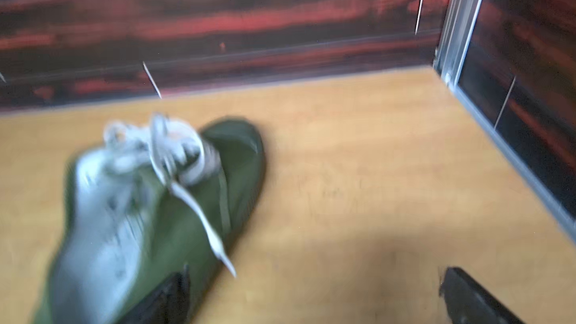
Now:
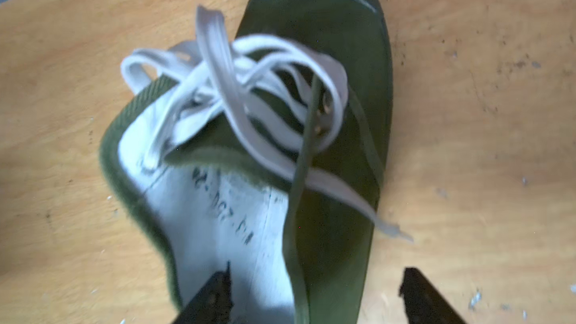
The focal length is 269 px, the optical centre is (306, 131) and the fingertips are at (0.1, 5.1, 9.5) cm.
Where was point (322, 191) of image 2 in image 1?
[181, 198]
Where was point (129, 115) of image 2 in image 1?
[95, 146]
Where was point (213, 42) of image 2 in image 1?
[159, 123]
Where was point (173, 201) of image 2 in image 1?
[90, 206]
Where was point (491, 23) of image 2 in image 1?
[323, 172]
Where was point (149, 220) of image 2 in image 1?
[71, 204]
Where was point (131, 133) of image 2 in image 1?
[92, 156]
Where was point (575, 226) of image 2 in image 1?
[350, 291]
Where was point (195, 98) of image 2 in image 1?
[139, 148]
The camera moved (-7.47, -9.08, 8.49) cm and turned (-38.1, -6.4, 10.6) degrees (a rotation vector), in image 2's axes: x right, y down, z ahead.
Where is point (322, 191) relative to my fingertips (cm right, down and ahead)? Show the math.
Match in image 1: (181, 198)
Lens distortion: small
Corrected for the turn = (181, 198) rotated by (38.1, 6.4, -10.6) degrees = (210, 33)
Disparity in y = 33 - 191 = -158 px
Pixels from centre = 33 - 131 = -98 px
Depth = (focal length × move down - pixels from centre × move ahead) / disparity = (269 × (-9.08) - (-98) × 8.49) / (-158) = (-2442.52 - (-832.02)) / (-158) = -1610.5 / (-158) = 10.2 cm
Right of the camera ≈ 0.6 cm
Down from the camera ≈ 2.1 cm
From the fingertips = (right, down, depth) - fingertips = (0.6, 2.1, 10.2) - (0.1, 5.1, 9.5) = (0.5, -3.0, 0.7) cm
Is that point where the fingertips would close? no
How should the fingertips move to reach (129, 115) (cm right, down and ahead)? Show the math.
Match in image 1: (95, 146)
Lens distortion: small
Corrected for the turn = (95, 146) rotated by (38.1, 6.4, -10.6) degrees = (103, -4)
Disparity in y = -4 - 115 = -119 px
Pixels from centre = -4 - 131 = -135 px
Depth = (focal length × move down - pixels from centre × move ahead) / disparity = (269 × (-9.08) - (-135) × 8.49) / (-119) = (-2442.52 - (-1146.15)) / (-119) = -1296.37 / (-119) = 10.9 cm
Right of the camera = (x - centre x) × depth / focal length = (129 - 306) × 10.9 / 269 = -7.2 cm
Down from the camera = (y - centre y) × depth / focal length = (115 - 131) × 10.9 / 269 = -0.6 cm
From the fingertips = (right, down, depth) - fingertips = (-7.2, -0.6, 10.9) - (0.1, 5.1, 9.5) = (-7.3, -5.7, 1.4) cm
Is that point where the fingertips would close? no
